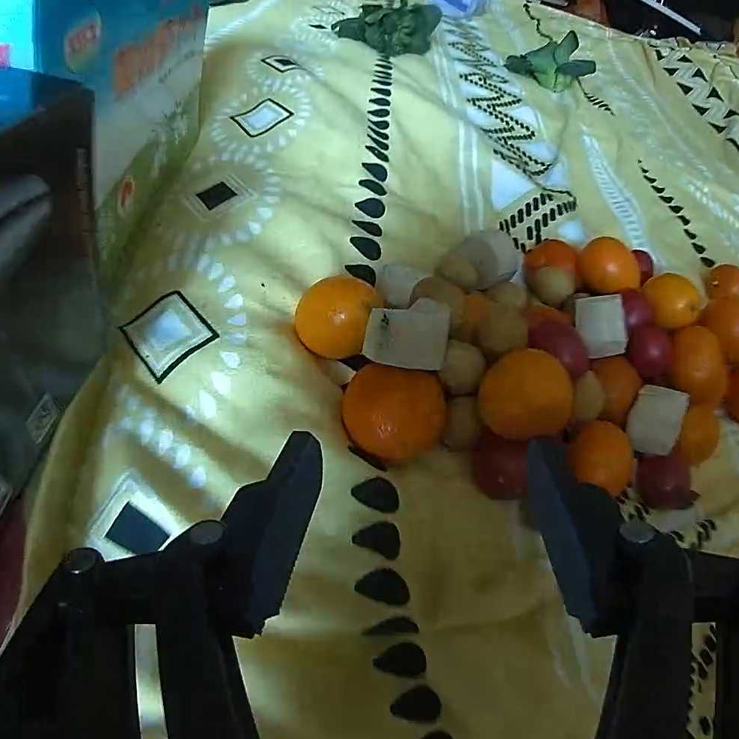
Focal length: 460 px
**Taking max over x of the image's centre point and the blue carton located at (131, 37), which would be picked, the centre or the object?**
The centre

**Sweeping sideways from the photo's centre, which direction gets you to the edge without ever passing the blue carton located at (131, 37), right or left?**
Right

